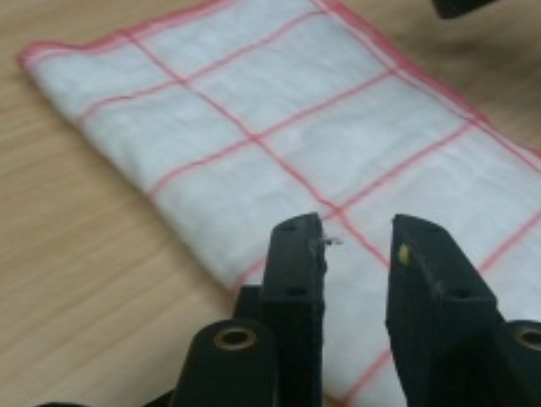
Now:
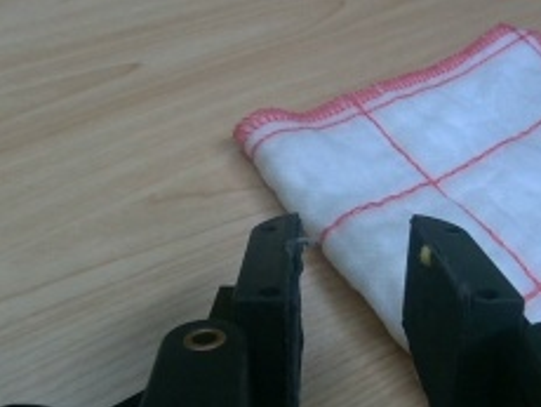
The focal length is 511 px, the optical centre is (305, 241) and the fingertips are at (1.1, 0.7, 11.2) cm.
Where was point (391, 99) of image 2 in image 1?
[159, 29]
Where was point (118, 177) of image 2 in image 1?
out of view
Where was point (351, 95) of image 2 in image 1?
[125, 30]
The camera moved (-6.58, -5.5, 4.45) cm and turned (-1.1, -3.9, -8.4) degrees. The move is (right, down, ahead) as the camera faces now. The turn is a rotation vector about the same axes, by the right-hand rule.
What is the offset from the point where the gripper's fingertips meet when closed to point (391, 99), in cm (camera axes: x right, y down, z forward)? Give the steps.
In image 1: (159, 29)
Lens distortion: small
Without the rotation = (159, 29) rotated by (1.1, 3.9, 8.4) degrees = (228, 4)
Shift in x = 228 - 391 = -163 px
Pixels from centre = 228 - 305 = -77 px
Depth = (focal length * move right - pixels from centre * move ahead) / shift = (511 * (-6.58) - (-77) * 4.45) / (-163) = (-3362.38 - (-342.65)) / (-163) = -3019.73 / (-163) = 18.5 cm
Right of the camera = (x - centre x) * depth / focal length = (391 - 305) * 18.5 / 511 = 3.1 cm
Down from the camera = (y - centre y) * depth / focal length = (99 - 241) * 18.5 / 511 = -5.1 cm
From the fingertips = (right, down, depth) - fingertips = (3.1, -5.1, 18.5) - (1.1, 0.7, 11.2) = (2.0, -5.8, 7.3) cm
Between the fingers? no
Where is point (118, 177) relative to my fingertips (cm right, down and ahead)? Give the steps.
In image 1: out of view, so can't triangulate
Depth by eye ~ 15.4 cm
Right of the camera = (x - centre x) * depth / focal length = (118 - 305) * 15.4 / 511 = -5.6 cm
Down from the camera = (y - centre y) * depth / focal length = (177 - 241) * 15.4 / 511 = -1.9 cm
From the fingertips = (right, down, depth) - fingertips = (-5.6, -1.9, 15.4) - (1.1, 0.7, 11.2) = (-6.7, -2.6, 4.2) cm
Between the fingers? no
